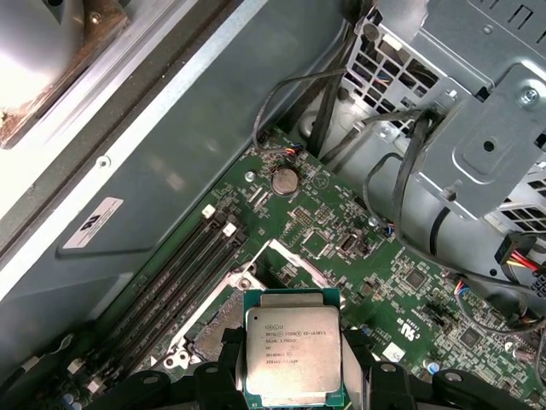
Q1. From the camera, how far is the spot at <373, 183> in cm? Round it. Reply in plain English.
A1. That's 27 cm.

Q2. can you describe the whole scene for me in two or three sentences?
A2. it's a view down into an open metal computer case with a green motherboard inside, with memory slots, a round coin battery and lots of small chips. a cpu with a silver metal top is at the bottom centre, between black gripper parts. dark cables run across the right side, near grey metal brackets and vented panels.

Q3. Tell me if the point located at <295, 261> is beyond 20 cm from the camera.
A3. yes

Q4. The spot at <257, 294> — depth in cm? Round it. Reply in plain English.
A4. Its depth is about 16 cm.

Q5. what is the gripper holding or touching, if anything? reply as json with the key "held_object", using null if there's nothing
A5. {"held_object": "cpu"}

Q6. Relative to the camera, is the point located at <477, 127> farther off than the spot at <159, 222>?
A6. no

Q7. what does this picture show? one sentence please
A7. a black gripper with a cpu in front of it, above a green motherboard inside an open computer case.

